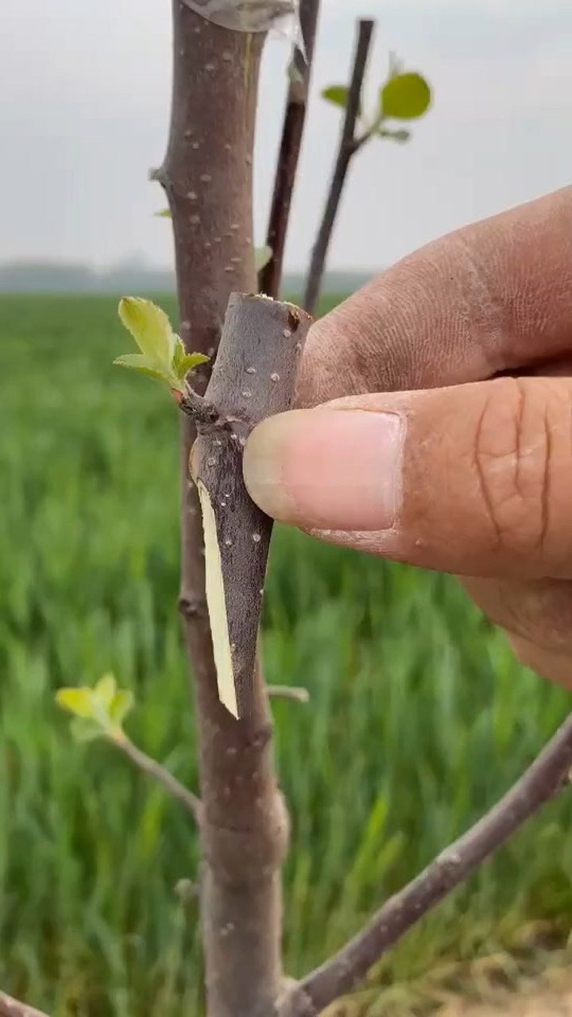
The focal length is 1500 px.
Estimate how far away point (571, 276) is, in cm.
25.3
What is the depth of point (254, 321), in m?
0.15
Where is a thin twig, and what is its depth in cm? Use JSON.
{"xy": [341, 165], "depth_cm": 22.0}
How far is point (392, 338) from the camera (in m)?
0.25
